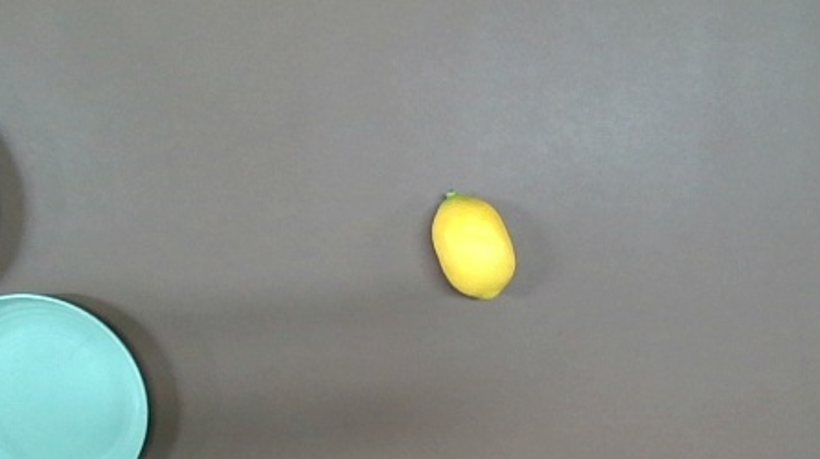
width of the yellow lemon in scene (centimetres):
6
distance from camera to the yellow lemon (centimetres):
56
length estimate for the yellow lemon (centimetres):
9
